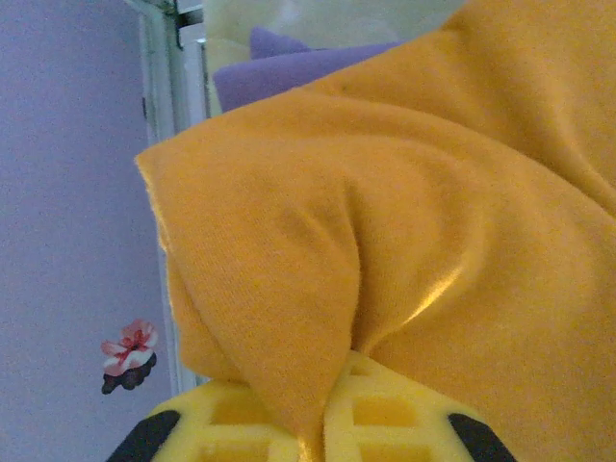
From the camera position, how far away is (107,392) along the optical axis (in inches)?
7.62

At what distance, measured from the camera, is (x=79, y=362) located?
178 millimetres

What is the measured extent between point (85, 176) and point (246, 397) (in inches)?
6.50

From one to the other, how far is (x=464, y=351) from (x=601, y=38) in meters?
0.098

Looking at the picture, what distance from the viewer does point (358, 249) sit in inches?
3.27

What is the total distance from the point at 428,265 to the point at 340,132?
4.2 centimetres

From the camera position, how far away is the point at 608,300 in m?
0.098

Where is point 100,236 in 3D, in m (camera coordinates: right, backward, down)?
(-0.108, -0.195, 0.003)

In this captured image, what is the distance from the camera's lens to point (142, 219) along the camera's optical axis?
0.225m

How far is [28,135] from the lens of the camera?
0.161 meters

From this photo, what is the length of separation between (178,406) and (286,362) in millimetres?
21

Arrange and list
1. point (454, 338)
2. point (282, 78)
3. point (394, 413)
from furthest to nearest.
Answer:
point (282, 78) → point (454, 338) → point (394, 413)

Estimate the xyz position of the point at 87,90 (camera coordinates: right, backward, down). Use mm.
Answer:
(-114, -193, -72)

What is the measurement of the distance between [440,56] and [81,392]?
20.8 centimetres

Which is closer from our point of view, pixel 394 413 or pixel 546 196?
pixel 394 413

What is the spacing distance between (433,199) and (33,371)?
172mm

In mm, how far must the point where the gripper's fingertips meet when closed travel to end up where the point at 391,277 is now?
28

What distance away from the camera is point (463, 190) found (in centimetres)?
9.5

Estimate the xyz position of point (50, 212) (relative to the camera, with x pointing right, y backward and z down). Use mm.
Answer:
(-116, -169, -8)

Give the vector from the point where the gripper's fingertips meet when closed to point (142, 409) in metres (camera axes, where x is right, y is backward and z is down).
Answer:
(-0.096, -0.121, 0.073)

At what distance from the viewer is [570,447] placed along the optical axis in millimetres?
104

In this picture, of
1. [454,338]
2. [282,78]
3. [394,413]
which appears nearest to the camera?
[394,413]

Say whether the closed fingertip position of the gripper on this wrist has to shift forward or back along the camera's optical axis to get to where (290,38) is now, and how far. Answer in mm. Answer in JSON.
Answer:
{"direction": "forward", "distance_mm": 64}

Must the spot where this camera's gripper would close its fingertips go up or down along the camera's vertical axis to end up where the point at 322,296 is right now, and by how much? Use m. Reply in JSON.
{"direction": "up", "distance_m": 0.017}

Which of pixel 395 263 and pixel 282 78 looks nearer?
pixel 395 263

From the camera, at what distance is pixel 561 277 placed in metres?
0.096

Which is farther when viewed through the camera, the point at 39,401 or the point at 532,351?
the point at 39,401
